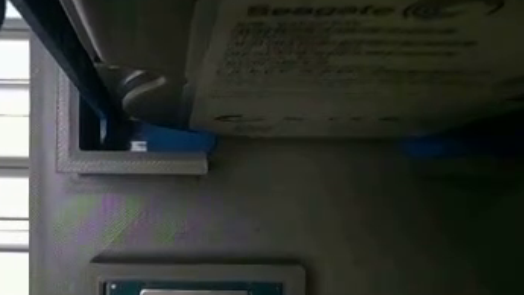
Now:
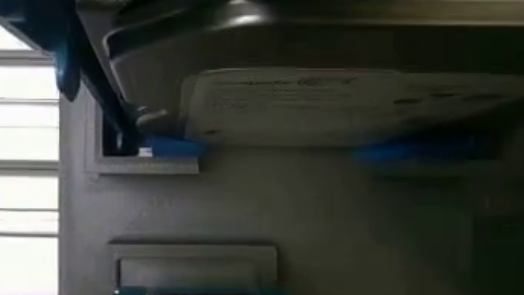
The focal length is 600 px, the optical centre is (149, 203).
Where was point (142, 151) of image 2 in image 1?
[134, 145]
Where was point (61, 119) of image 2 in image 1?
[32, 105]
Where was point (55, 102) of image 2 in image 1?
[24, 84]
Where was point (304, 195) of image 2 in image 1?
[337, 199]
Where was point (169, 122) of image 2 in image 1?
[169, 98]
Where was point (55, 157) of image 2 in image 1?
[24, 152]
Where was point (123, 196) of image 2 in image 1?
[109, 201]
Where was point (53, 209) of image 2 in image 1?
[24, 217]
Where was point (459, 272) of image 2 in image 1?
out of view
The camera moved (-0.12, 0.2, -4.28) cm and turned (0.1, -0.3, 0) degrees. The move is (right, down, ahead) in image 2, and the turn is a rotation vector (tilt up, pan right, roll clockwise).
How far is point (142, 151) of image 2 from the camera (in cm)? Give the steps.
Match in image 1: (134, 145)
Lens distortion: small
Corrected for the turn = (134, 145) rotated by (-0.1, 0.3, 0) degrees = (137, 146)
Disparity in x = 137 − 142 = -5 px, too small to triangulate
Depth by eye ≈ 20.4 cm
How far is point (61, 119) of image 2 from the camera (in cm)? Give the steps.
Match in image 1: (32, 105)
Lens distortion: small
Corrected for the turn = (32, 105) rotated by (-0.1, 0.3, 0) degrees = (35, 106)
Disparity in x = 35 − 61 = -26 px
Pixels from centre = 35 − 149 = -114 px
Depth = (focal length × move right − pixels from centre × move ahead) ÷ disparity = (600 × (-0.12) − (-114) × (-4.28)) ÷ (-26) = (-72 − 487.92) ÷ (-26) = -559.92 ÷ (-26) = 21.5 cm
